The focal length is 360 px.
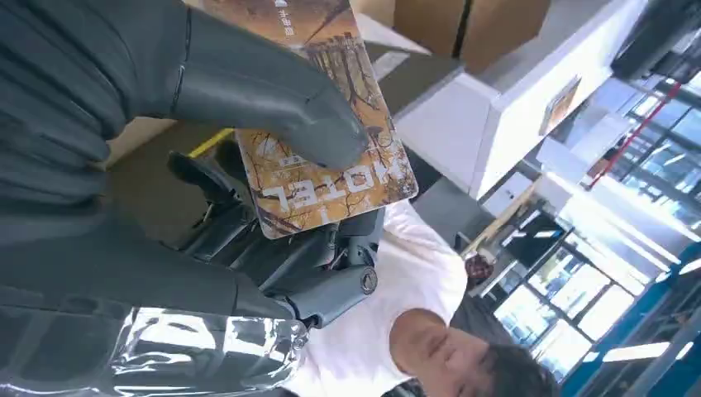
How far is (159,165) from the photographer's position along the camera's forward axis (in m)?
0.351
